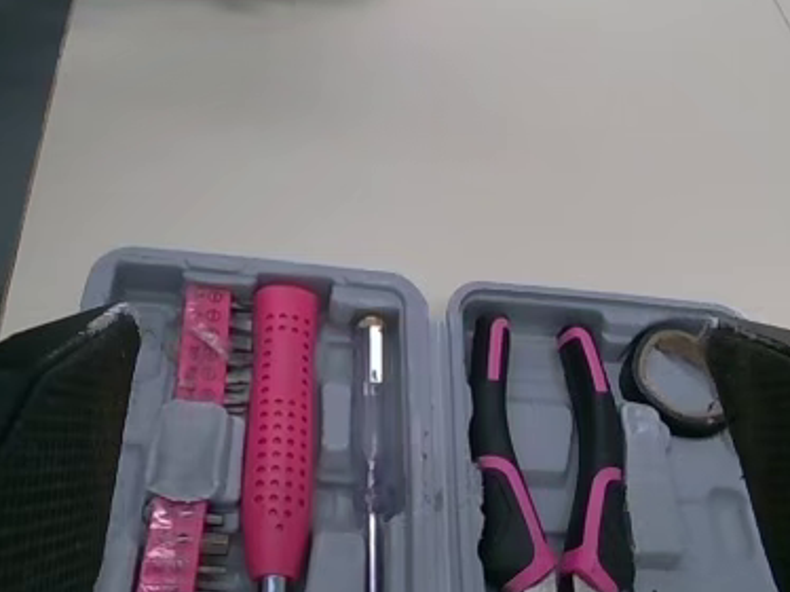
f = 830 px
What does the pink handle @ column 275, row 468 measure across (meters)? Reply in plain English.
Best guess: 0.021 m.

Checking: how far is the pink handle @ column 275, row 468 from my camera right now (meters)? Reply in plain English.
Approximately 0.255 m.

